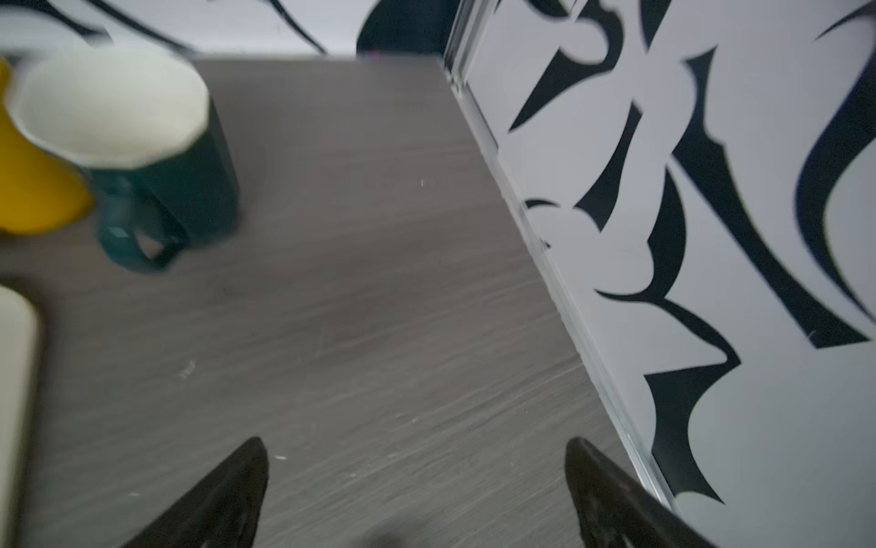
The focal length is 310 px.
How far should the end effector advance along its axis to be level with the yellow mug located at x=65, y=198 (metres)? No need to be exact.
In the pointing direction, the distance still to close between the jaws and the yellow mug located at x=65, y=198 is 0.16 metres.
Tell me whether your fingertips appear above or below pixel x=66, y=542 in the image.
The fingertips appear above pixel x=66, y=542 in the image.
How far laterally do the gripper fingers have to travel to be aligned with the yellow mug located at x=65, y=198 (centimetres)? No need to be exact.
The off-center distance of the yellow mug located at x=65, y=198 from the gripper centerline is 25 centimetres to the left.
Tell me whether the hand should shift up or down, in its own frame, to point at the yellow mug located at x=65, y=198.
In the gripper's own frame, pointing straight at the yellow mug located at x=65, y=198 requires the gripper to move up.
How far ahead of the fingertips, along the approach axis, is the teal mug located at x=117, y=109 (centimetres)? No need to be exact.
The forward distance from the fingertips along the approach axis to the teal mug located at x=117, y=109 is 14 centimetres.
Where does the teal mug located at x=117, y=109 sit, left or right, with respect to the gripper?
Aligning the TCP with the teal mug located at x=117, y=109 requires a shift to the left.
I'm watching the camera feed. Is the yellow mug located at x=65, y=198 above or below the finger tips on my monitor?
In the photo, the yellow mug located at x=65, y=198 is above the finger tips.
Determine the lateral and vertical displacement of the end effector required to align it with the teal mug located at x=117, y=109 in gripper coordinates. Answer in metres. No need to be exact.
The sideways and vertical offset from the gripper's axis to the teal mug located at x=117, y=109 is 0.17 metres to the left and 0.09 metres up.
